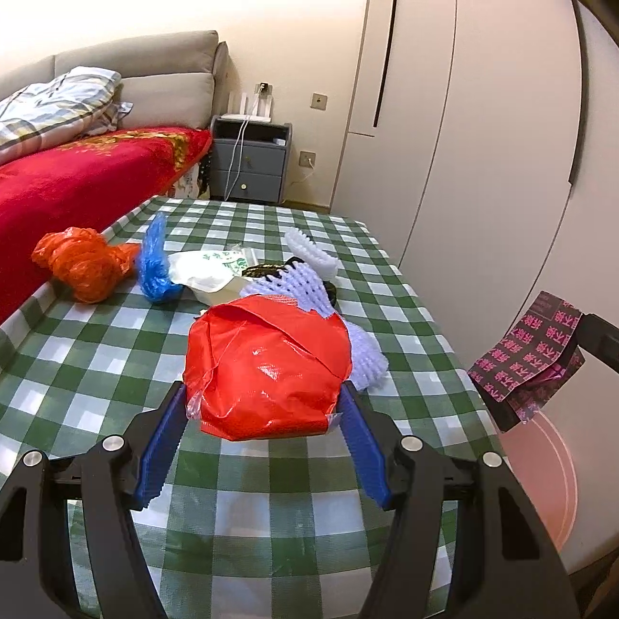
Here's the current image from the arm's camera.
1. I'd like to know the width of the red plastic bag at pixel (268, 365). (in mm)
70 millimetres
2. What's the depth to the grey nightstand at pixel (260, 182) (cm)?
118.3 centimetres
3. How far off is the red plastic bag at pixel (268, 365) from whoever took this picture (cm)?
11.2 centimetres
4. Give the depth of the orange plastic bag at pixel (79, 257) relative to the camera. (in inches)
9.5 inches
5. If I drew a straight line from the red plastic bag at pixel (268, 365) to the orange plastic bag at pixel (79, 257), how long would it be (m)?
0.236 metres
